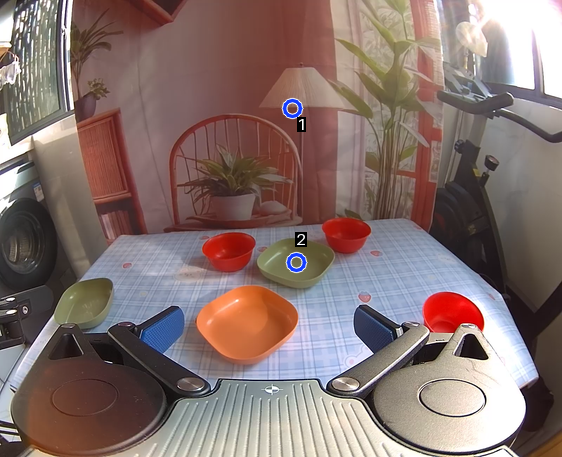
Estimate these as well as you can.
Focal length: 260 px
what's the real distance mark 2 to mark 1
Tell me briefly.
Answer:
44.1 cm
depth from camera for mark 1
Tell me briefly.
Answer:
I'd estimate 68.1 cm.
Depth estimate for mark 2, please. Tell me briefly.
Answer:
Roughly 58.1 cm from the viewpoint.
